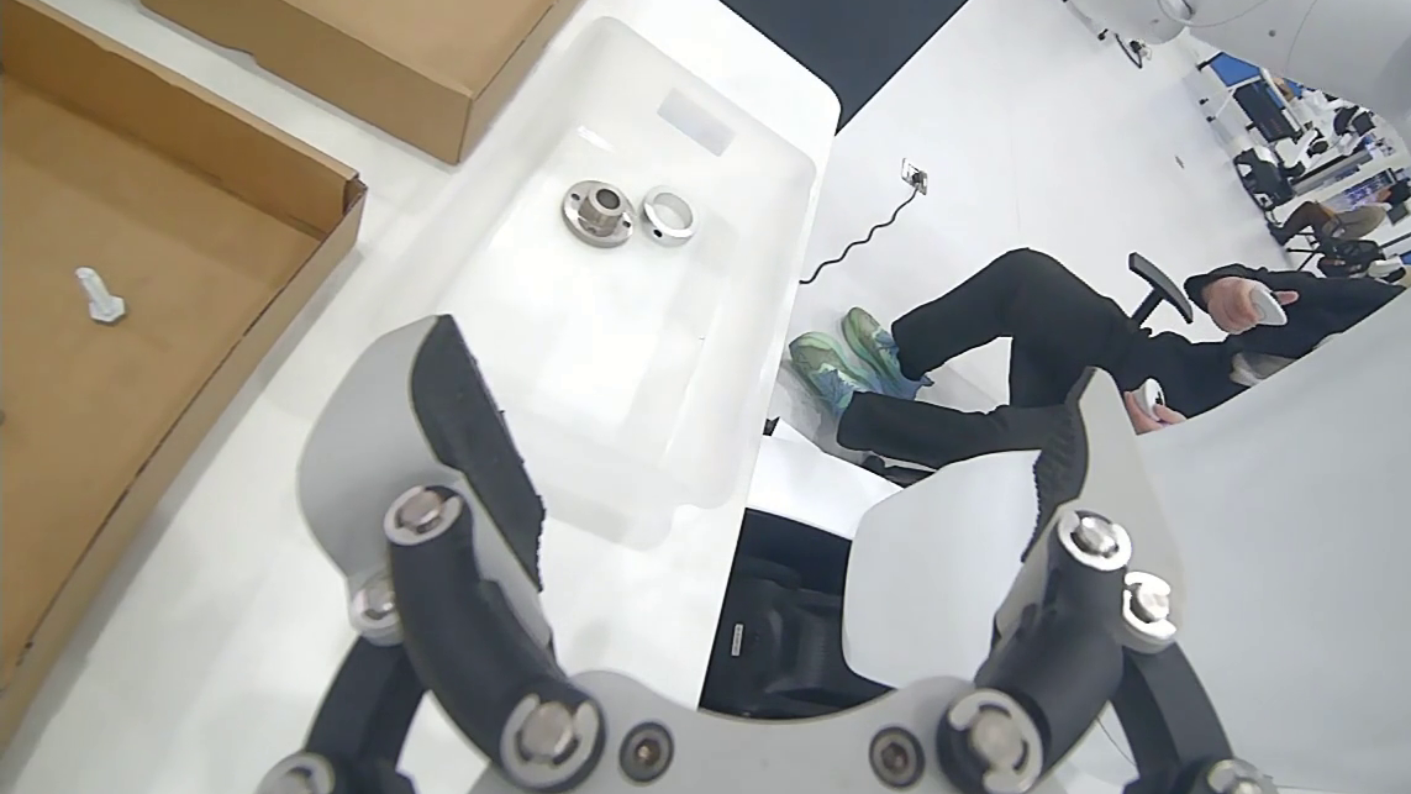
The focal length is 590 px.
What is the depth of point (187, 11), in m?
0.329
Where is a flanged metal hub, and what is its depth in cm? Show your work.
Pixel: (596, 213)
Edge pixels: (598, 182), (598, 247)
Span in the image = 247 - 182 = 65 px
True span ≈ 5.0 cm
Depth = focal length * true span / span in the image = 590 * 5.0 / 65 = 45.4 cm
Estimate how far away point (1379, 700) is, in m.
0.244
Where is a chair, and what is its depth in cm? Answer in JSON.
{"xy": [1163, 288], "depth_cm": 140.6}
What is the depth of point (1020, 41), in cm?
361.9
